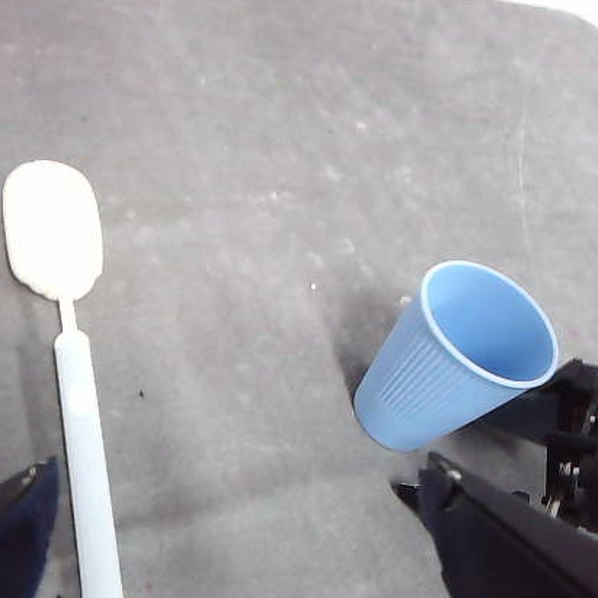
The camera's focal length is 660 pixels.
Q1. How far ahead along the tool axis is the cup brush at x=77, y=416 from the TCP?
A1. 20 centimeters

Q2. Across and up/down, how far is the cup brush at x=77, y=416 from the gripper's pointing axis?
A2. Left by 9 centimeters, down by 9 centimeters

